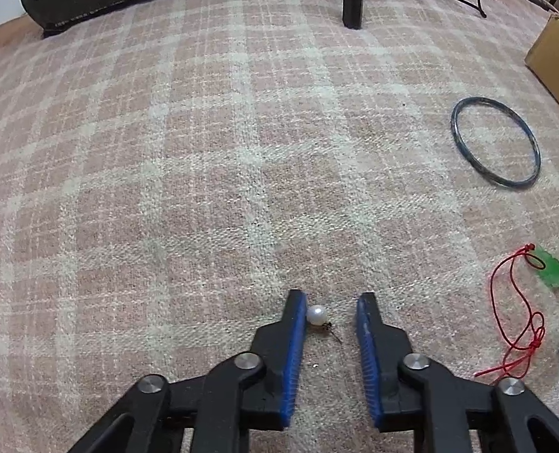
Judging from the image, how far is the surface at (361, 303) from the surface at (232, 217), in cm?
6.5
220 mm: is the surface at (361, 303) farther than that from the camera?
No
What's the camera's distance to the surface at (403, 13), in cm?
21.6
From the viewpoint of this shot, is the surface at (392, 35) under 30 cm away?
Yes
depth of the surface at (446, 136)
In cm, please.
15.7
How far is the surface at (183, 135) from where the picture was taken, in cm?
15.5
